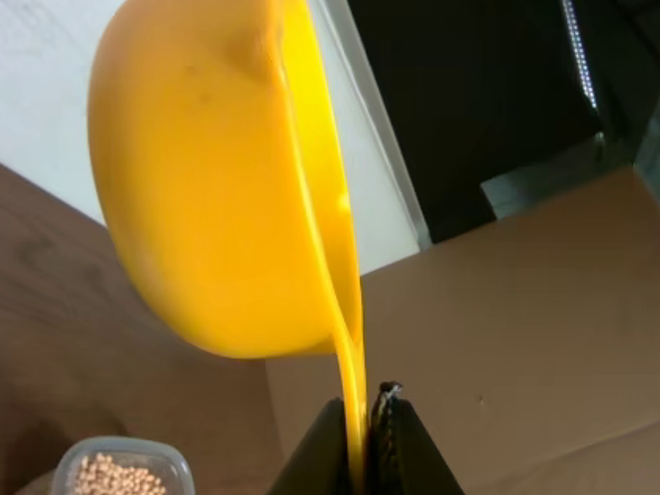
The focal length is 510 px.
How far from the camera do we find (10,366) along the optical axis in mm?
457

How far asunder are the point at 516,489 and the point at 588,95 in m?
0.61

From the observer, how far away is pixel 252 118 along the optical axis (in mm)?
65

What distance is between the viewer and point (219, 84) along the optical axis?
0.219 ft

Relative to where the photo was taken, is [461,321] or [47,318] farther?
[461,321]

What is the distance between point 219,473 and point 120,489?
28.7 centimetres

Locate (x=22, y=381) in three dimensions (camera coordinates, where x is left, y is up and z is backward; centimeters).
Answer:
(26.6, -11.6, -46.3)

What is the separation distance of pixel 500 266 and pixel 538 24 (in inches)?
16.68

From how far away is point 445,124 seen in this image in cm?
71.4

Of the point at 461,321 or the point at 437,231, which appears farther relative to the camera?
the point at 437,231

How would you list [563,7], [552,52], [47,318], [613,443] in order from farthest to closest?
[613,443]
[552,52]
[563,7]
[47,318]

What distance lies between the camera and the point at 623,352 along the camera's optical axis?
0.76 m

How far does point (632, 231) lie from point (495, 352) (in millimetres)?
313

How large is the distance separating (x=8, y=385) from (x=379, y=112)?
0.48 metres

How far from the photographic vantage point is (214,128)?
67mm

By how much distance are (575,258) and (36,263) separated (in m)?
0.78

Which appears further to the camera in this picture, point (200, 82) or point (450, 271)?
point (450, 271)

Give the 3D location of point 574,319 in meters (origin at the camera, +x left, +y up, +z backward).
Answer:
(-0.402, -0.119, -0.809)

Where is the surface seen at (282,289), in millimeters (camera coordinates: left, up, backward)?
(6, -6, -71)

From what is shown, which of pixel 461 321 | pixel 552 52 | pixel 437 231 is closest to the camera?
pixel 552 52

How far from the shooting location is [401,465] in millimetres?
67

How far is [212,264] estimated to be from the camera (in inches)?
2.81

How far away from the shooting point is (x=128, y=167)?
71 mm
